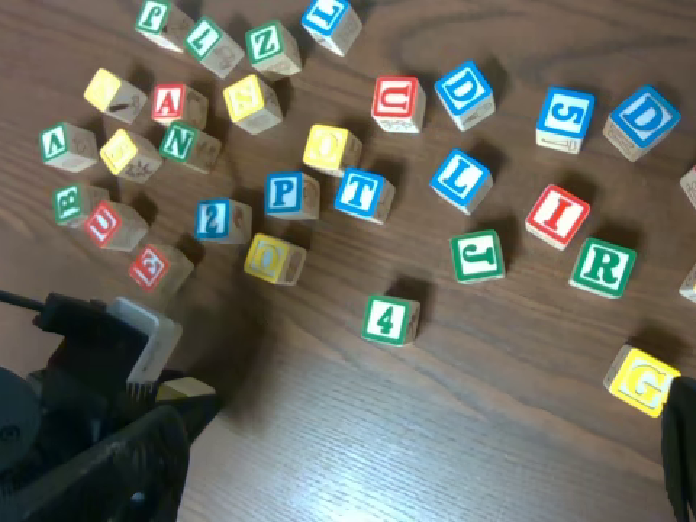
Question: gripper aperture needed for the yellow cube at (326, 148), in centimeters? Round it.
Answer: 4 centimeters.

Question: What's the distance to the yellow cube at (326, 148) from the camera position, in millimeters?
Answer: 340 millimeters.

